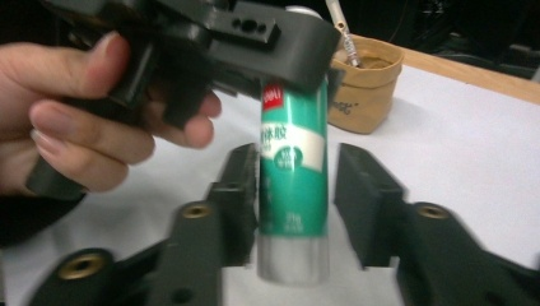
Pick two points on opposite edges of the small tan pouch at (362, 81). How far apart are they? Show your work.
True span ≈ 10.0 cm
Opposite edges: (349, 131), (373, 39)
Span in the image = sqrt((373 - 349)^2 + (131 - 39)^2) = 95 px
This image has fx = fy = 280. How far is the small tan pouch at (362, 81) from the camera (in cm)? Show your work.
Distance from the camera = focal length * true span / span in the image = 280 * 10.0 / 95 = 29.5 cm
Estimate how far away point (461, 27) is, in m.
1.771
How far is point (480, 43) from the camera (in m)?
1.636
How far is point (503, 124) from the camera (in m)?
0.291
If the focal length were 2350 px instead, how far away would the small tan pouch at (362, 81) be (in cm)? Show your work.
Distance from the camera = focal length * true span / span in the image = 2350 * 10.0 / 95 = 247.4 cm
